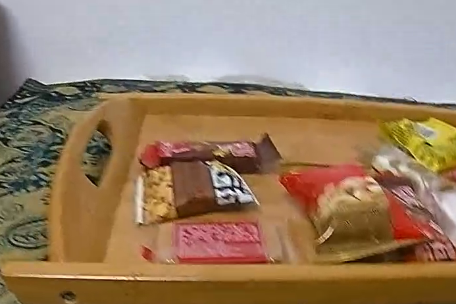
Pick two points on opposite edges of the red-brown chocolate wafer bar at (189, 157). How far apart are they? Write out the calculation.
Physical size ≈ 9.4 cm
Opposite edges: (140, 161), (277, 152)
Size in the image = √((277 - 140)² + (161 - 152)²) = 137 px
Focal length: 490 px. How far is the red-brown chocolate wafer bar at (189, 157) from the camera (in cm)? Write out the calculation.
Depth = focal length × physical size / size in the image = 490 × 9.4 / 137 = 33.6 cm
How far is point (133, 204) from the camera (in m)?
0.295
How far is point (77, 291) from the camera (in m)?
0.214
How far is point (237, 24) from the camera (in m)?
0.582
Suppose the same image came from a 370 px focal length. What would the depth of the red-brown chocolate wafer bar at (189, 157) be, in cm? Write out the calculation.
Depth = focal length × physical size / size in the image = 370 × 9.4 / 137 = 25.4 cm
